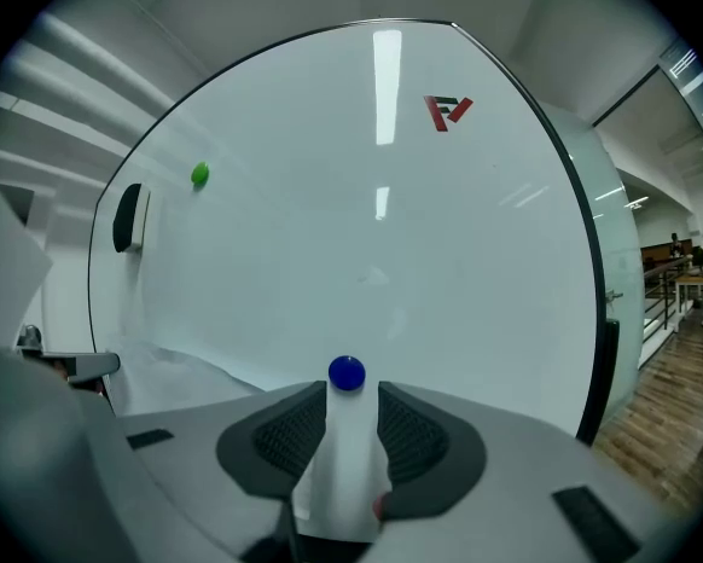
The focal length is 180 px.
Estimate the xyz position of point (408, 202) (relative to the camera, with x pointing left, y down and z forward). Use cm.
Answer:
(-4.6, -6.4, 13.9)

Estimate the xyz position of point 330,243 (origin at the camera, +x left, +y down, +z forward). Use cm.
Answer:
(1.7, -3.1, 14.7)

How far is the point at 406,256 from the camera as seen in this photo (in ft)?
0.450

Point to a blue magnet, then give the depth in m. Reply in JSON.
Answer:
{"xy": [346, 373], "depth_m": 0.133}

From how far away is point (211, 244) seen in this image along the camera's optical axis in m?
0.166

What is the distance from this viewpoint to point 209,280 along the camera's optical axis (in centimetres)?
16.4

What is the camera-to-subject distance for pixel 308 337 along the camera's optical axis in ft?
0.476

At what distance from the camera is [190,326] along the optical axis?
167 millimetres

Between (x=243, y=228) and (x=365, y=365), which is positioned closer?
(x=365, y=365)

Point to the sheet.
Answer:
(173, 371)

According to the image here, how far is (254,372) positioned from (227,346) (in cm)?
3.9

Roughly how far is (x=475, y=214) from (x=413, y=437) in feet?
0.530

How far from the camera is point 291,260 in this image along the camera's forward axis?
15.1cm

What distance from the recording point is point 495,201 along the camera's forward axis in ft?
0.420

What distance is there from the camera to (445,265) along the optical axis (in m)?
0.133

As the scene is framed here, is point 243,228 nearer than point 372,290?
No

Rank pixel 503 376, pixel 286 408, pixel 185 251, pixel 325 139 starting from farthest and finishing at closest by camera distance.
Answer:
pixel 185 251, pixel 325 139, pixel 503 376, pixel 286 408

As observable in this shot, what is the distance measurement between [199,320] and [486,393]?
0.293 m
